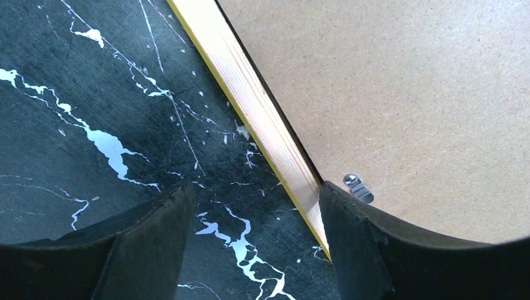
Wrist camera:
lateral correction for the brown backing board at (396, 76):
right
end effector approach distance the brown backing board at (396, 76) (inches):
2.0
